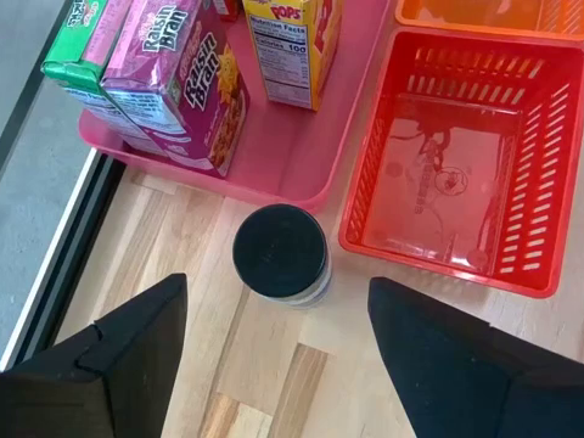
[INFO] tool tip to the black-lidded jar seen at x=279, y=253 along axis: 2.8 inches
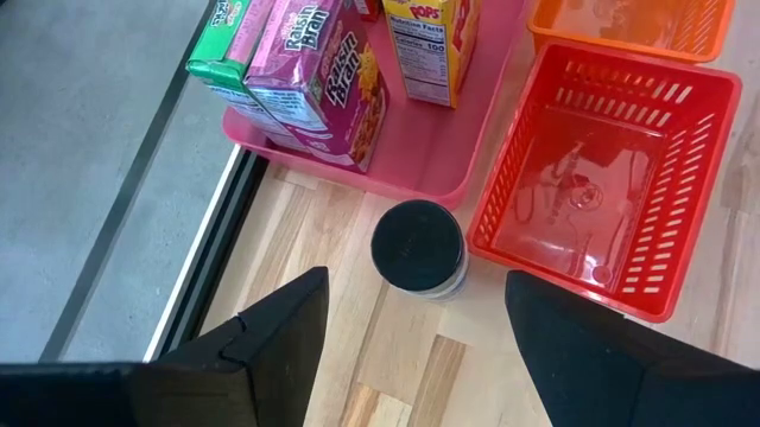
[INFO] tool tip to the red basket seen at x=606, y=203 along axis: 6.4 inches
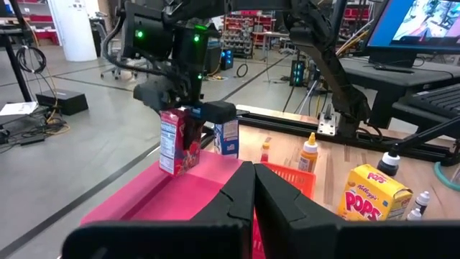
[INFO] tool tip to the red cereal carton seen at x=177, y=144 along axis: 11.2 inches
